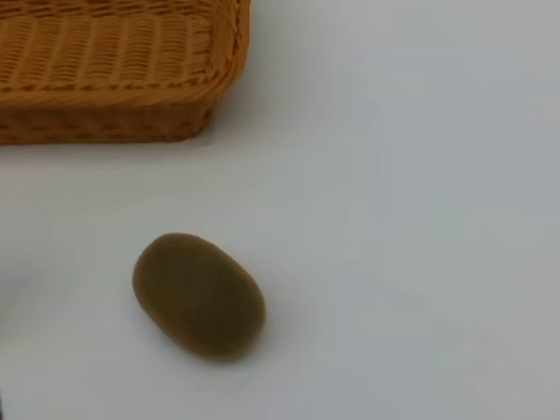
which is nearer, the brown fruit at (199, 295) or the tan basket at (30, 126)
The brown fruit.
Depth to the surface at (428, 309), please. [millimeters]
458 millimetres.
Report the depth value at the surface at (354, 92). [millimeters]
594 millimetres.
Depth reading at the surface at (82, 114)? [millimeters]
526 millimetres.
Need depth of the surface at (514, 234) from the camera. [millimeters]
493 millimetres.
